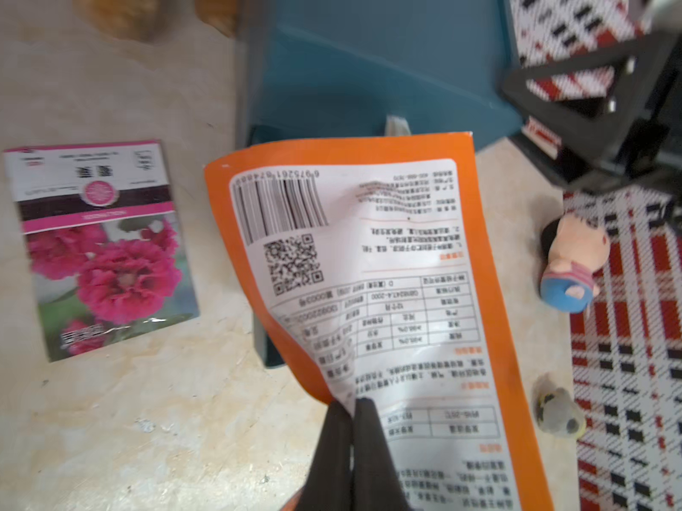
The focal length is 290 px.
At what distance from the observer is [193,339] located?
0.949 feet

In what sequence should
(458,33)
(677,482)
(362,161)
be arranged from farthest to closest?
(677,482), (458,33), (362,161)

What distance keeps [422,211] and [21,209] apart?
33.1 centimetres

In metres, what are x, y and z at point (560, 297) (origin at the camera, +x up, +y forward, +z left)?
(-0.070, 0.499, -0.389)

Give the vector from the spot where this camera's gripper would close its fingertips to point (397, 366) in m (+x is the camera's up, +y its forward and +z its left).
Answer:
(0.013, 0.005, -0.018)

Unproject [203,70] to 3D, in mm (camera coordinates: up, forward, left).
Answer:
(199, 329, 158)

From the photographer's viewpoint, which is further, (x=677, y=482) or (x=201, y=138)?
(x=677, y=482)

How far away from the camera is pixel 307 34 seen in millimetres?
137

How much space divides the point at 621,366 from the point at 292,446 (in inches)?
25.30

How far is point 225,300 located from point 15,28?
0.299 meters

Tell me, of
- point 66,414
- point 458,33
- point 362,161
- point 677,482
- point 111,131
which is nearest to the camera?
point 362,161

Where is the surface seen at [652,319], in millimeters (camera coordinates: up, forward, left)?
(-110, 520, -578)

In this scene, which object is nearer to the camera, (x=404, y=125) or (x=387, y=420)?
(x=387, y=420)

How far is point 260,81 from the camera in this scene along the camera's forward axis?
16.0cm

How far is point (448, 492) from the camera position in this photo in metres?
0.094

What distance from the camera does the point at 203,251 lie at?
0.998 feet

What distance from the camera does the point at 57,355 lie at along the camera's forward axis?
244 mm

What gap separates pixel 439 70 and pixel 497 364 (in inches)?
6.22

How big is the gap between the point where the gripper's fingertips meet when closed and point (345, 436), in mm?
20

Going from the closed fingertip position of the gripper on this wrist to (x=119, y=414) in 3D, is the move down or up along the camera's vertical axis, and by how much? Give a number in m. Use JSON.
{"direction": "down", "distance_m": 0.082}

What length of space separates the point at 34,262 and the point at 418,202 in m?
0.318

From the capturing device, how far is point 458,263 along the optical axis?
11.8 cm

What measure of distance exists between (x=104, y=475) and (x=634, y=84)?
0.463 meters

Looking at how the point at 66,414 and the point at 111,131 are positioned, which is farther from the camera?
the point at 111,131

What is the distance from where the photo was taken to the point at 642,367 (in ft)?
1.709

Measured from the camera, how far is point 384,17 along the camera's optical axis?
0.524 feet

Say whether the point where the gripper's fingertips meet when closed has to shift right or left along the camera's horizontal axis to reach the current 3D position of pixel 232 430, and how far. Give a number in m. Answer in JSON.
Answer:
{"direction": "left", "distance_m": 0.111}
